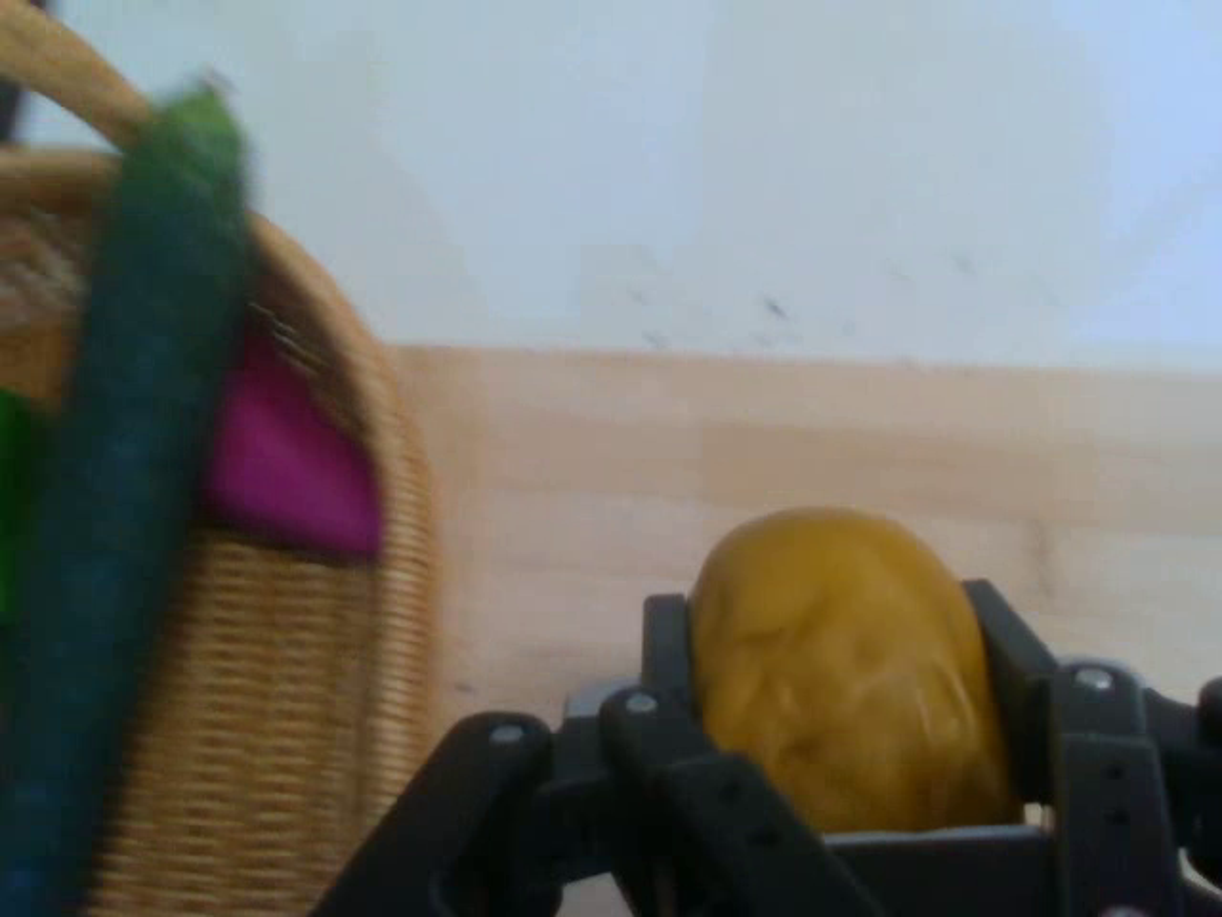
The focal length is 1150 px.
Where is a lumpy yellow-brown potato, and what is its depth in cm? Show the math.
Pixel: (837, 648)
Edges: (701, 706), (982, 649)
Apparent size = sqrt((982 - 701)**2 + (706 - 649)**2) = 287 px
Actual size ~ 3.9 cm
Distance from the camera = focal length * actual size / apparent size = 1150 * 3.9 / 287 = 15.6 cm
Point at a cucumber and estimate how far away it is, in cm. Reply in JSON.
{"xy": [100, 572], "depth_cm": 29.7}
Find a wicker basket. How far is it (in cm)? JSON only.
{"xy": [277, 736], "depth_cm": 33.8}
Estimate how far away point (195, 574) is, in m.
0.357
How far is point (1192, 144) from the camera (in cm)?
36.7
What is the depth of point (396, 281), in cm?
39.3
